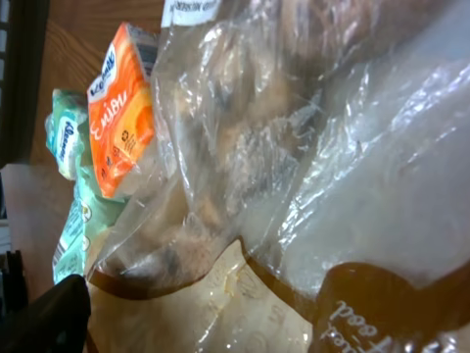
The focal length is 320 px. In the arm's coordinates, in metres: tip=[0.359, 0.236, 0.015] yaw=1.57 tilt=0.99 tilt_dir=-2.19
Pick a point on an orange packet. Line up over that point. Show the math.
Orange packet: at (119, 97)
Where the gripper would land: (249, 278)
Offset right in the picture ~ -0.052 m
Offset up in the picture ~ 0.072 m
Picture right, in the arm's axes = (cos(yaw), sin(yaw)) = (cos(1.57), sin(1.57)) = (0.001, 1.000)
Picture up, in the arm's axes = (-sin(yaw), cos(yaw)) = (-1.000, 0.001)
Move = offset right * picture right + offset up * picture up = -0.052 * (0.001, 1.000) + 0.072 * (-1.000, 0.001) = (-0.072, -0.052) m
Target = tip + move = (0.359, 0.236) + (-0.072, -0.052) = (0.287, 0.184) m
Distance to move = sqrt((-0.072)**2 + (-0.052)**2) = 0.089 m
Lined up already (within 0.02 m)? 0.089 >= 0.02, so no
